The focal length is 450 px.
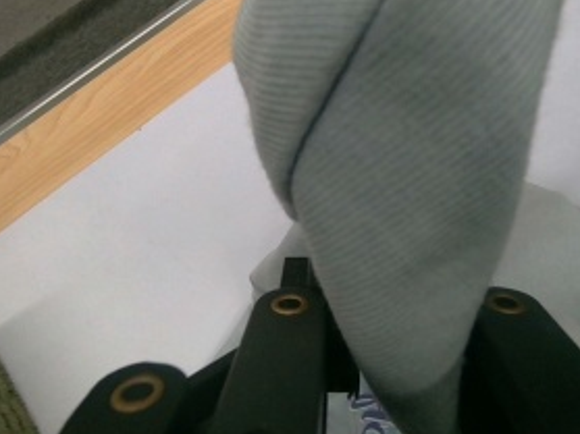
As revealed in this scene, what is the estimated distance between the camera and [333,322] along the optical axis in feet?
0.263

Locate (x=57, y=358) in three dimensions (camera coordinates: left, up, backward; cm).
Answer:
(17.8, -10.8, -36.0)

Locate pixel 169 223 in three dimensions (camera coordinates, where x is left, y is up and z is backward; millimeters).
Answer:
(98, -5, -377)

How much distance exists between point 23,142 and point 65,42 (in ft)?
3.024

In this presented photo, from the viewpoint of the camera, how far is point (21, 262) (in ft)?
1.275

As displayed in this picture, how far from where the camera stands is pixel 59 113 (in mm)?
452

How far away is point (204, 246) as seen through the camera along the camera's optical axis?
366 millimetres

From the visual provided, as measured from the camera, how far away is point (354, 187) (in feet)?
0.188

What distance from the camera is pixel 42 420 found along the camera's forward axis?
0.347 metres

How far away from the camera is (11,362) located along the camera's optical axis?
36.5 centimetres

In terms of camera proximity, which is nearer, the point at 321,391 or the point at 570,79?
the point at 321,391

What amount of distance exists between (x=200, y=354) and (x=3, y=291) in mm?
177

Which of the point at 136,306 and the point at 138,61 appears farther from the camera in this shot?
the point at 138,61

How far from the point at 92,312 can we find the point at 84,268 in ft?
0.121

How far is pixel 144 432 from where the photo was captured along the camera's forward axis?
5.7 centimetres

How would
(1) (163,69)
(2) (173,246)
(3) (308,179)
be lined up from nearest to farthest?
(3) (308,179), (2) (173,246), (1) (163,69)

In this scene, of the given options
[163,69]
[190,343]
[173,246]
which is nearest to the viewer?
[190,343]

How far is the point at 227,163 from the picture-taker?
1.262 feet

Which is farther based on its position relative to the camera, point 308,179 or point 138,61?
point 138,61

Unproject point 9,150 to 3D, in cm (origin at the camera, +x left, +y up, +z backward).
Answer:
(26.7, 6.4, -44.7)

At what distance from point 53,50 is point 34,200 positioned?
3.195 feet

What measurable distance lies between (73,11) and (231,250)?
46.63 inches

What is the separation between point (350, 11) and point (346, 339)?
0.048 meters
